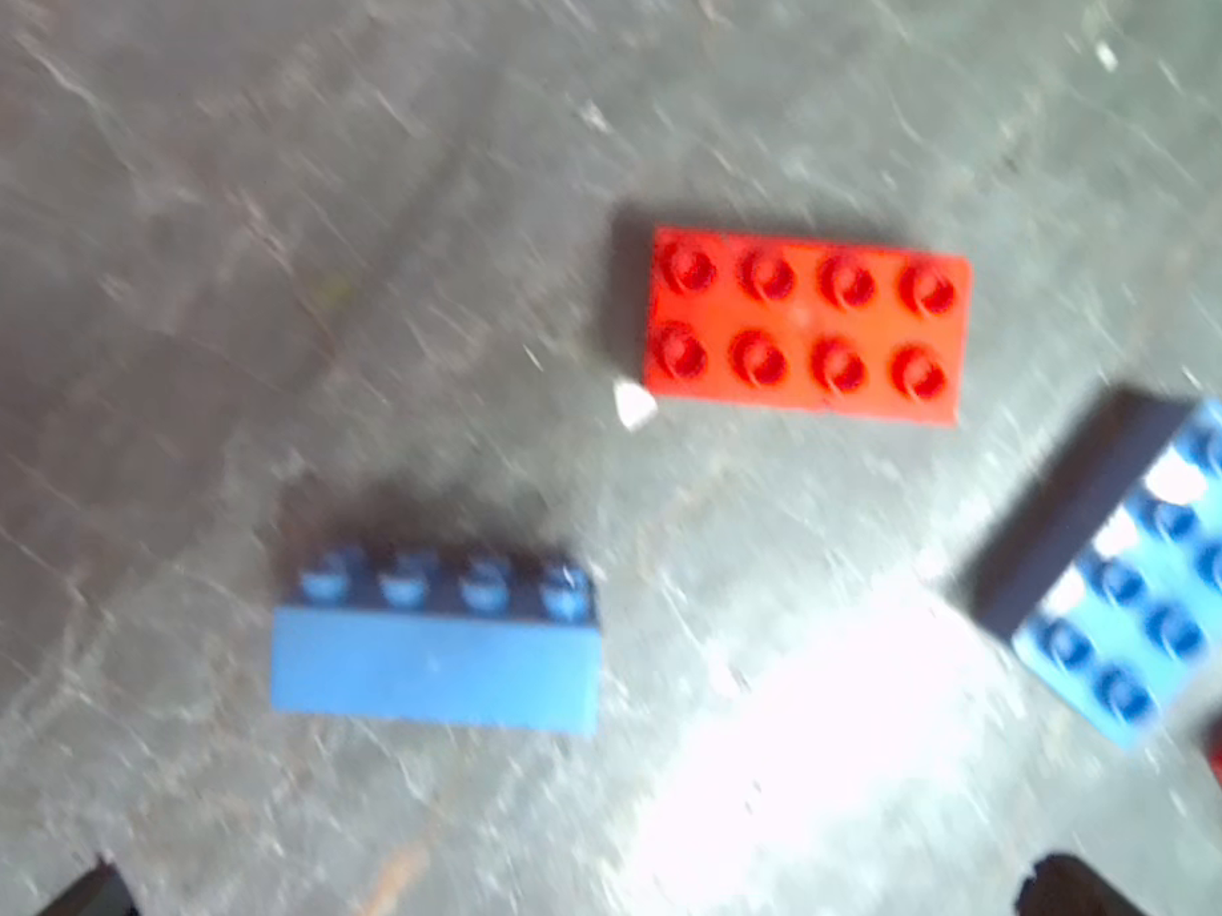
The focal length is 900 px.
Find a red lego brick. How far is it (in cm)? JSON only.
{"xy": [791, 324], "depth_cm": 18.3}
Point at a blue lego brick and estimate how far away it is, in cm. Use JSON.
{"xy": [1190, 513], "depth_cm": 18.4}
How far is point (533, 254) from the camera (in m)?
0.201
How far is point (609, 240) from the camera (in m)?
0.201
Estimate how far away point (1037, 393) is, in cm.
20.3
